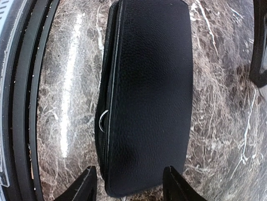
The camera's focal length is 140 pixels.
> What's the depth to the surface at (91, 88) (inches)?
It's 6.2 inches away.
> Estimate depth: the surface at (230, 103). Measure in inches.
7.4 inches or so.
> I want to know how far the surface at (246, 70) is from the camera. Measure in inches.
Maybe 7.7 inches.
